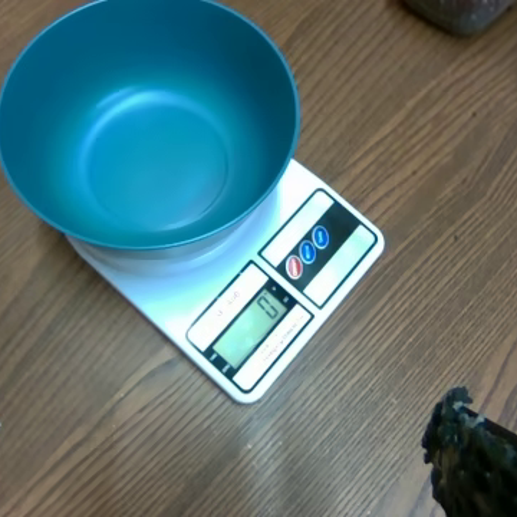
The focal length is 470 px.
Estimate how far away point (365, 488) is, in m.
0.286
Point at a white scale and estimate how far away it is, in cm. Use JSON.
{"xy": [241, 292], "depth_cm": 30.5}
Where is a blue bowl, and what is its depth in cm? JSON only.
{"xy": [148, 115], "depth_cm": 32.5}
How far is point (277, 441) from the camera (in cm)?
29.5
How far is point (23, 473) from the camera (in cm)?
29.0
